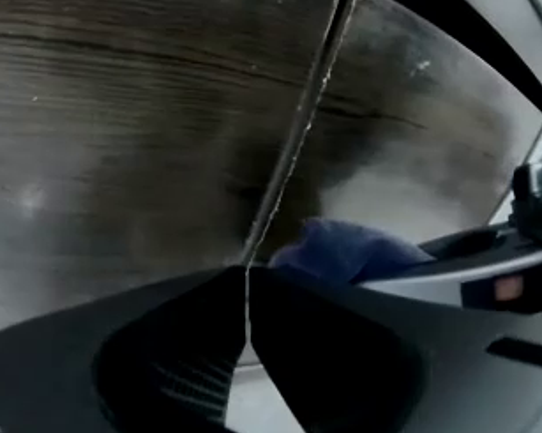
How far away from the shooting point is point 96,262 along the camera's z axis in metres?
0.165

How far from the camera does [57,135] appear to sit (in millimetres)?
100

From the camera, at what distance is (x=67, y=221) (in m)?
0.136

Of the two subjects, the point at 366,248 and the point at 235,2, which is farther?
the point at 366,248

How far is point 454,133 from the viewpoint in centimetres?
20.0

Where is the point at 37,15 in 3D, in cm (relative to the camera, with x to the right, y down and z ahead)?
(-9.4, -7.5, 6.2)

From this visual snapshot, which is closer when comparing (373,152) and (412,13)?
(412,13)

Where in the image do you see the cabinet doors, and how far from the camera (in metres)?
(59,94), 0.088 metres

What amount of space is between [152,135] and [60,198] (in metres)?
0.067

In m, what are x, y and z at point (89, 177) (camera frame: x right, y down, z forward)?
(-0.095, -0.016, 0.121)

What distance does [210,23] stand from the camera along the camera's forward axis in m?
0.092

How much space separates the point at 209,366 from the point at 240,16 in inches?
5.46

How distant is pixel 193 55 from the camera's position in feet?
0.324

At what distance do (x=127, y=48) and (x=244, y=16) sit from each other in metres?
0.054

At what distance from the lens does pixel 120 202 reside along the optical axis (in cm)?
13.9

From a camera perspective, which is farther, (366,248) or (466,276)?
(366,248)

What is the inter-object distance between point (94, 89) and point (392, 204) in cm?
23.4

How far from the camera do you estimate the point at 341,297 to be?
0.083 m
